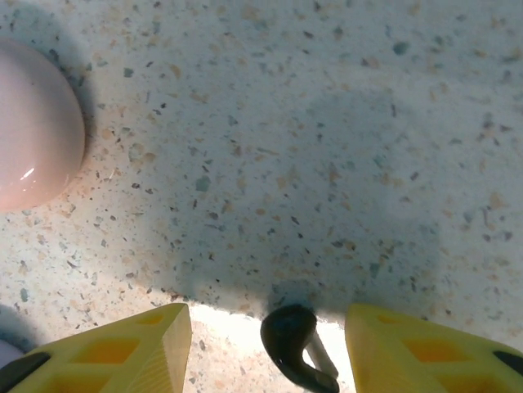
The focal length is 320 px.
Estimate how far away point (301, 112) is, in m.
0.085
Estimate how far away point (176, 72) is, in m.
0.090
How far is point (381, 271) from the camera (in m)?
0.088
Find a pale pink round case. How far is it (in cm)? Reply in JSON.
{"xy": [37, 123], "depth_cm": 8.3}
